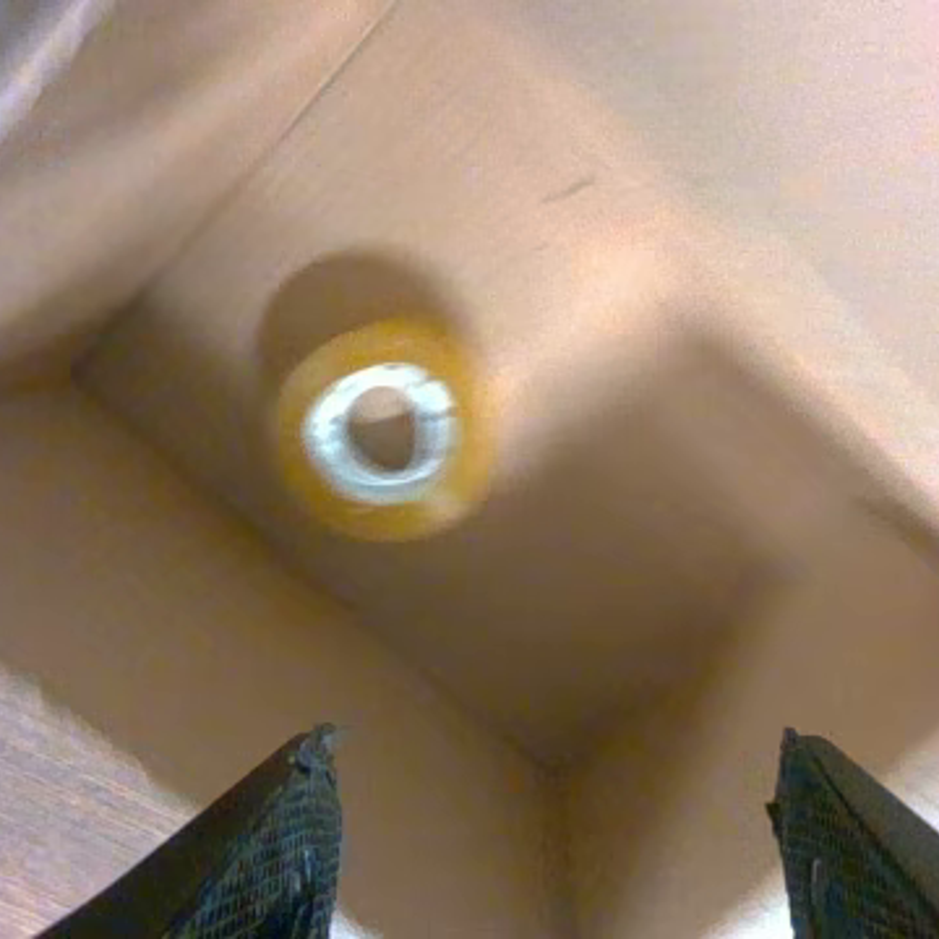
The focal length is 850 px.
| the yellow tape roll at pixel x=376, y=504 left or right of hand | left |
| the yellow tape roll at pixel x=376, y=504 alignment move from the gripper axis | left: 5 cm; down: 3 cm |
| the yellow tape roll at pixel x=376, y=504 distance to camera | 22 cm |
